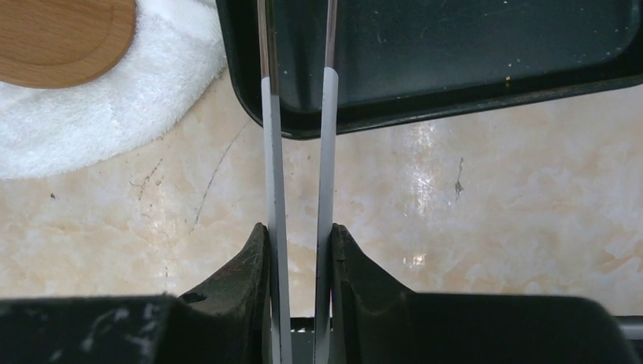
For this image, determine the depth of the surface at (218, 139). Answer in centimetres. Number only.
21.2
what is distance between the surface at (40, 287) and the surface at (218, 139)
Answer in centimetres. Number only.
16.7
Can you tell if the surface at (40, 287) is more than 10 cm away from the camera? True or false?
true
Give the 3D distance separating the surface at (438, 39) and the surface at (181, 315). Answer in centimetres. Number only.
20.3
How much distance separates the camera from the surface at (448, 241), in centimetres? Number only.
21.4
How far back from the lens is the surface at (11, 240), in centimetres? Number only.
22.9
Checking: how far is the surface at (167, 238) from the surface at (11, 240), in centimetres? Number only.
11.1
